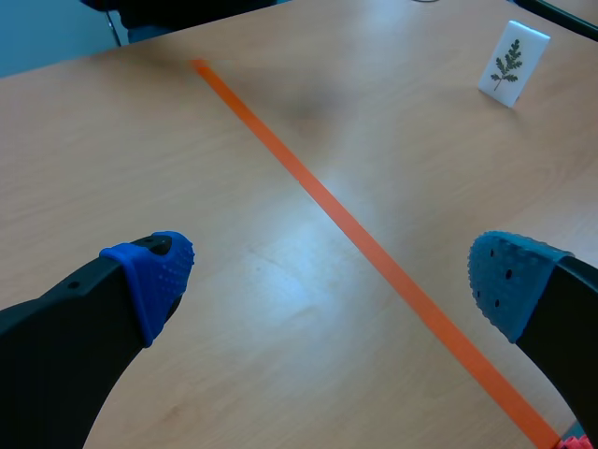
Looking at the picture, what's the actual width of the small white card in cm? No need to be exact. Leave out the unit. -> 5
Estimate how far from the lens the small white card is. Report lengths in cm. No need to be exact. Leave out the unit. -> 45
